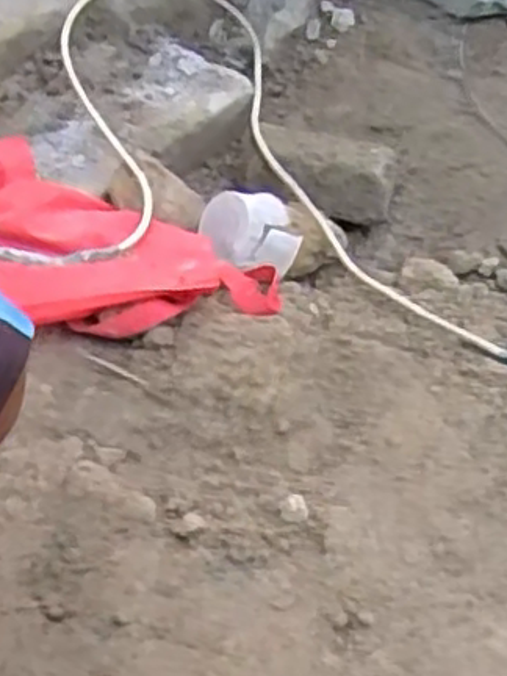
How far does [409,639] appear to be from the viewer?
728 mm

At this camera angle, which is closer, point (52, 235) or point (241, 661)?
point (241, 661)

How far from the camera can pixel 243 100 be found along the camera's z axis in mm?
1273

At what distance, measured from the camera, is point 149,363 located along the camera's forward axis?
3.035 ft

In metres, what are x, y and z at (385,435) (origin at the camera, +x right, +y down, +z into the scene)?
(0.131, 0.097, 0.912)

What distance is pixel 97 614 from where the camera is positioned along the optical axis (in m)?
0.74

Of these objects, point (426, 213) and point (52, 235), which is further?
point (426, 213)

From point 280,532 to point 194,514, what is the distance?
0.08 metres

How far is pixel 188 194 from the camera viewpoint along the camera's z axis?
3.779 ft

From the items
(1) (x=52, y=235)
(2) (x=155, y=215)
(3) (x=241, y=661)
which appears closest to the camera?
(3) (x=241, y=661)

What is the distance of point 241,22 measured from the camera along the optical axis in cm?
143.0

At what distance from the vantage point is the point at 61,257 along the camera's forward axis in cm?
101.2

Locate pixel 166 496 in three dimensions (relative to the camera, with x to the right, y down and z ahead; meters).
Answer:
(-0.076, 0.142, 0.847)

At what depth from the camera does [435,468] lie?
34.17 inches

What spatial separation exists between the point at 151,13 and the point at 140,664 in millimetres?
979

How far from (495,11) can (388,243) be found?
521 millimetres

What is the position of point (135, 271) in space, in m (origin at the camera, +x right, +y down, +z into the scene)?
(-0.117, -0.066, 0.976)

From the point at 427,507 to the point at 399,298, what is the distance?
28.6 cm

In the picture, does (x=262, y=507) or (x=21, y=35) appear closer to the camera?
(x=262, y=507)

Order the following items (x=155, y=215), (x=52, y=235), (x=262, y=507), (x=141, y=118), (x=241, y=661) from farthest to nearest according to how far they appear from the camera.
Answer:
(x=141, y=118), (x=155, y=215), (x=52, y=235), (x=262, y=507), (x=241, y=661)

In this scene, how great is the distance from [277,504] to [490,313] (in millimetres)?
388

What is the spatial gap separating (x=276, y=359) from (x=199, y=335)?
7.9cm

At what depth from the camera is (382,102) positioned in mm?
1317
